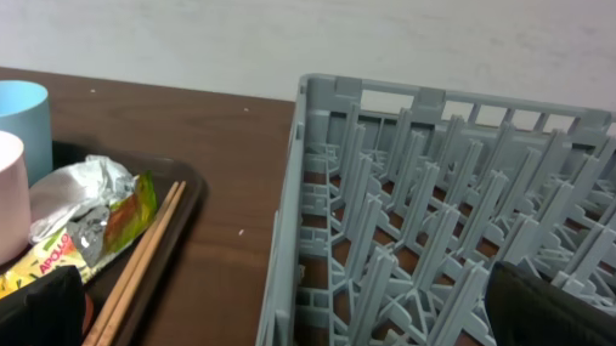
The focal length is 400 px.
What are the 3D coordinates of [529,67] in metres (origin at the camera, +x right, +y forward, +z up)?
(0.321, 0.581, 0.154)

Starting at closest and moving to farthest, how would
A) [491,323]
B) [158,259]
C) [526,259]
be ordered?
[491,323] < [158,259] < [526,259]

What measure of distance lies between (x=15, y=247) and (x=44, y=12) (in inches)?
16.93

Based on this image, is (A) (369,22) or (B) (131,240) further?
(A) (369,22)

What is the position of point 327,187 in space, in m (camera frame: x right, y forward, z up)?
(0.019, 0.399, -0.014)

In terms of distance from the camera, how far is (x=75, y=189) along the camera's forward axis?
0.328 m

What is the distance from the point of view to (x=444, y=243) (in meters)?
0.297

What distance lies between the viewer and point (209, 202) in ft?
1.248

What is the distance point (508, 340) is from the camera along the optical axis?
0.285 feet

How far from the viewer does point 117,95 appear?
0.549 m

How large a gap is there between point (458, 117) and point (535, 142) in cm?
8.3

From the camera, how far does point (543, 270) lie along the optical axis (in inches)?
13.43

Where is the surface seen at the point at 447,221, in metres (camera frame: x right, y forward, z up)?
(0.100, 0.290, -0.035)

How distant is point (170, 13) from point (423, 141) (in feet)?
1.283

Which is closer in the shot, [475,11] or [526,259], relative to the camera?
[526,259]

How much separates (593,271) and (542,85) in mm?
365

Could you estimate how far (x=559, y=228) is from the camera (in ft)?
1.306

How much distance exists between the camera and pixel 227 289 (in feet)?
0.979

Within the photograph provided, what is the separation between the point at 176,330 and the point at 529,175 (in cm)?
35.0

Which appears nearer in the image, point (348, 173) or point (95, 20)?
point (348, 173)

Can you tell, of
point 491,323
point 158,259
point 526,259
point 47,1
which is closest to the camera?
point 491,323

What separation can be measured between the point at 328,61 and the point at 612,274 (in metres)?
0.408

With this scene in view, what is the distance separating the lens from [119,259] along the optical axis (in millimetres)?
300
